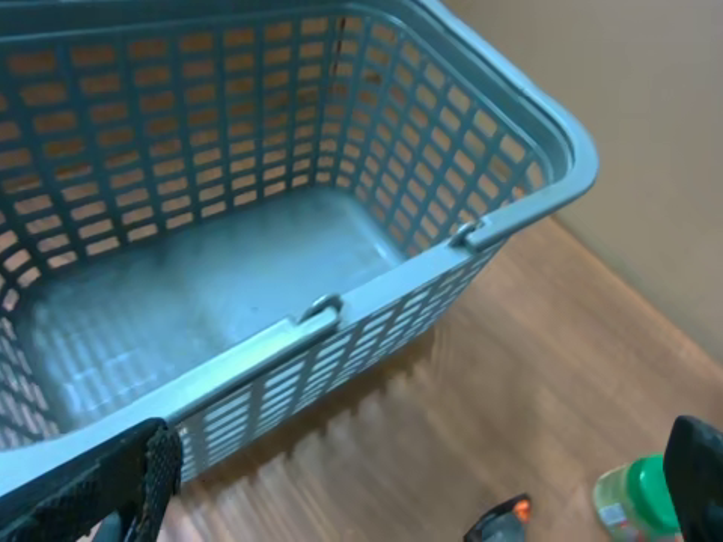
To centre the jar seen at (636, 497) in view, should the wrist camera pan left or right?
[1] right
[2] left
1
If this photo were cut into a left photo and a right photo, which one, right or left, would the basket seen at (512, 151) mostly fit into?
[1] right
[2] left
1
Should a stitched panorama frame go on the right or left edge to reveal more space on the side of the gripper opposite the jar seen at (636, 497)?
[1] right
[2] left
2
